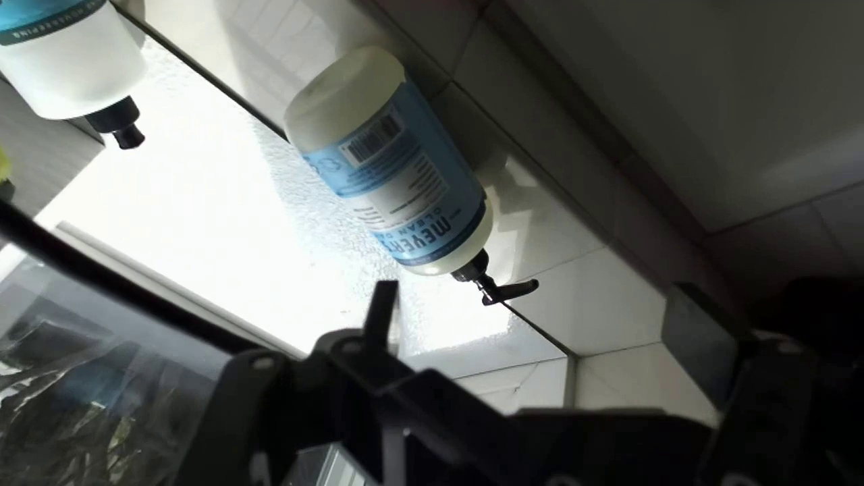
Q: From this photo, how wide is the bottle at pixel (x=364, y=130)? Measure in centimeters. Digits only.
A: 6.2
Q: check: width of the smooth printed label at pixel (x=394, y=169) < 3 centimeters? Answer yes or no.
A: no
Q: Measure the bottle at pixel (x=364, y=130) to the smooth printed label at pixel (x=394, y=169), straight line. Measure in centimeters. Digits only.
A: 2.4
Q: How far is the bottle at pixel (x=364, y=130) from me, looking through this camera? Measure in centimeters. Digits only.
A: 22.0
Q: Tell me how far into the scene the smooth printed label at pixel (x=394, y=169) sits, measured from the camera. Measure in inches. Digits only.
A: 9.2
